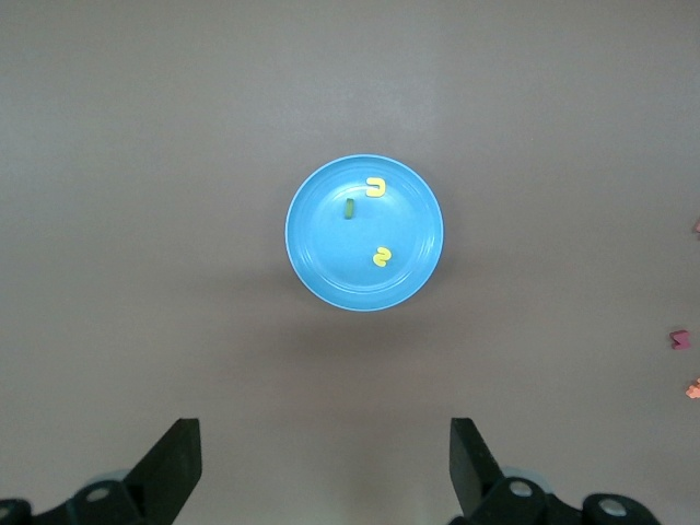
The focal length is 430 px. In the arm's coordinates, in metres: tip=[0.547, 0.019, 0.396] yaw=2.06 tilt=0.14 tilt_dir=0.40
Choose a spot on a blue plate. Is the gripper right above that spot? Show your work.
Blue plate: at (363, 234)
Spot straight below the gripper: (349, 245)
Gap right in the picture ≈ 0.020 m
Gap up in the picture ≈ 0.013 m
Picture right, in the arm's axes = (cos(yaw), sin(yaw)) = (cos(2.06), sin(2.06)) = (-0.470, 0.883)
Picture up, in the arm's axes = (-sin(yaw), cos(yaw)) = (-0.883, -0.470)
Move = gap right × picture right + gap up × picture up = 0.020 × (-0.470, 0.883) + 0.013 × (-0.883, -0.470) = (-0.021, 0.012) m
Goal = tip + move = (0.547, 0.019) + (-0.021, 0.012) = (0.526, 0.031) m
Distance to move = √((-0.021)² + 0.012²) = 0.024 m
Lined up (within 0.02 m)? 0.024 ≥ 0.02, so no
